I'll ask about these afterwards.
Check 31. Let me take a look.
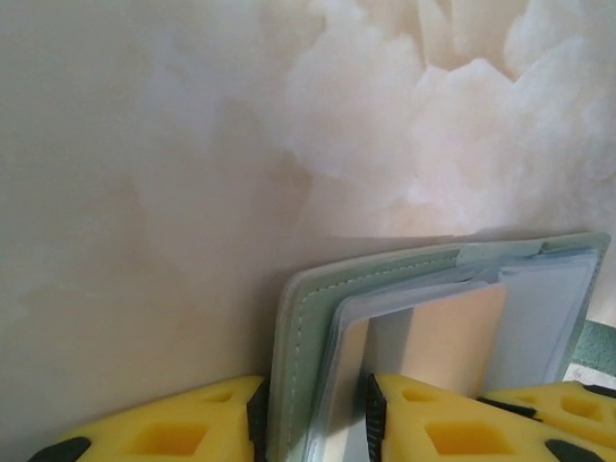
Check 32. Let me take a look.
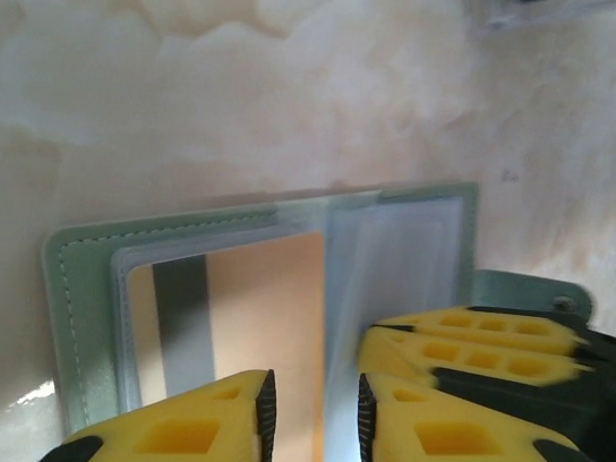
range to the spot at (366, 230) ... 6 inches.
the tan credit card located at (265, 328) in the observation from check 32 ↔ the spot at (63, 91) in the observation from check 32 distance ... 3 inches.
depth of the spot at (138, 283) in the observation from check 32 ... 4 inches.
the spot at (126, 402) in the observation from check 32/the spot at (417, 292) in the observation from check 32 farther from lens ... The spot at (417, 292) in the observation from check 32.
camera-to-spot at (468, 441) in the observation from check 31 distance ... 3 inches.
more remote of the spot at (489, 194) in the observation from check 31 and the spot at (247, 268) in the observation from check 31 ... The spot at (489, 194) in the observation from check 31.
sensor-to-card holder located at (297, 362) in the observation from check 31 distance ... 3 inches.
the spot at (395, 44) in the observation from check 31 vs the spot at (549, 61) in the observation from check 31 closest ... The spot at (395, 44) in the observation from check 31.
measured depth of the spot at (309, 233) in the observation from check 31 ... 3 inches.
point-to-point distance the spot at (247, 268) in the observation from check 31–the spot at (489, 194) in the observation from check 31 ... 3 inches.
